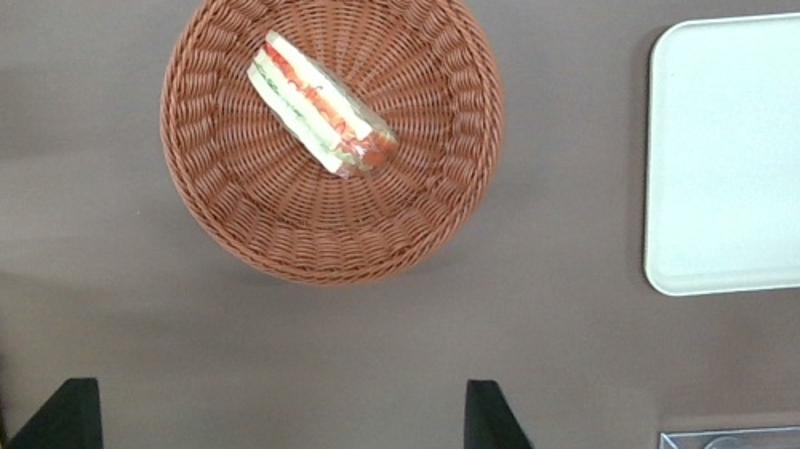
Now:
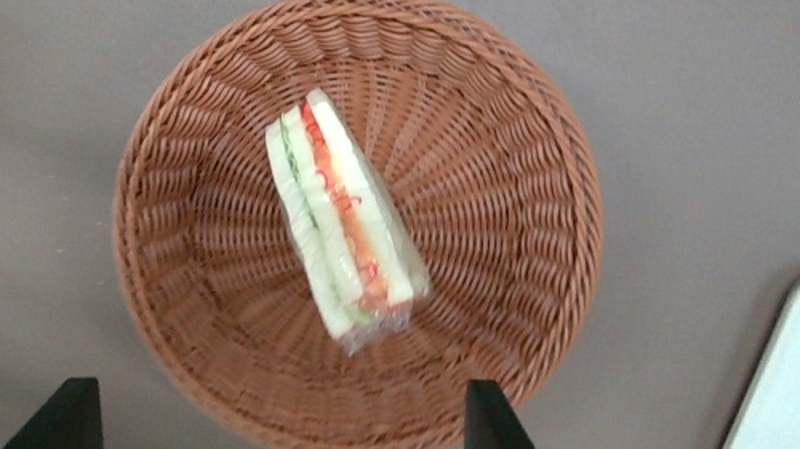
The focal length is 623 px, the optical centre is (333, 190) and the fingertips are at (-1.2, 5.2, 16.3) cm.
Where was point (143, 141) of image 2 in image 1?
[169, 107]
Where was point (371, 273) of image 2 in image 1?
[342, 127]
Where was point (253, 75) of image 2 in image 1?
[225, 39]
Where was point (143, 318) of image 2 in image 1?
[213, 227]
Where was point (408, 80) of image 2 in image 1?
[330, 4]
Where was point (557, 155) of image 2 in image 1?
[444, 15]
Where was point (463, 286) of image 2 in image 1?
[420, 132]
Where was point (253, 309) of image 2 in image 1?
[285, 201]
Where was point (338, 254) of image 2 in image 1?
[318, 124]
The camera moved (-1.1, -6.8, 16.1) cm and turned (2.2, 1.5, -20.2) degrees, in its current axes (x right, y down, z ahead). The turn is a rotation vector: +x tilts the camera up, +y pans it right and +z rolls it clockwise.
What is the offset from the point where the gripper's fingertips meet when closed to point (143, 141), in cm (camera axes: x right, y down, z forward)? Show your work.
Same point in image 1: (169, 107)
Lens distortion: small
Without the rotation = (169, 107) rotated by (-2.2, -1.5, 20.2) degrees = (188, 76)
Shift in y = 76 - 141 = -65 px
Pixels from centre = 76 - 190 = -114 px
Depth = (focal length · move down - pixels from centre · move ahead) / shift = (623 · (-6.8) - (-114) · 16.1) / (-65) = (-4236.4 - (-1835.4)) / (-65) = -2401 / (-65) = 36.9 cm
Right of the camera = (x - centre x) · depth / focal length = (143 - 333) · 36.9 / 623 = -11.3 cm
Down from the camera = (y - centre y) · depth / focal length = (141 - 190) · 36.9 / 623 = -2.9 cm
From the fingertips = (right, down, depth) - fingertips = (-11.3, -2.9, 36.9) - (-1.2, 5.2, 16.3) = (-10.1, -8.1, 20.6) cm
Between the fingers? no
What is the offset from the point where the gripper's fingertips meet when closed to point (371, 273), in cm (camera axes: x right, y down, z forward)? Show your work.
Same point in image 1: (342, 127)
Lens distortion: small
Without the rotation = (342, 127) rotated by (-2.2, -1.5, 20.2) degrees = (343, 155)
Shift in y = 155 - 273 = -118 px
Pixels from centre = 155 - 190 = -35 px
Depth = (focal length · move down - pixels from centre · move ahead) / shift = (623 · (-6.8) - (-35) · 16.1) / (-118) = (-4236.4 - (-563.5)) / (-118) = -3672.9 / (-118) = 31.1 cm
Right of the camera = (x - centre x) · depth / focal length = (371 - 333) · 31.1 / 623 = 1.9 cm
Down from the camera = (y - centre y) · depth / focal length = (273 - 190) · 31.1 / 623 = 4.1 cm
From the fingertips = (right, down, depth) - fingertips = (1.9, 4.1, 31.1) - (-1.2, 5.2, 16.3) = (3.1, -1.1, 14.8) cm
Between the fingers? no
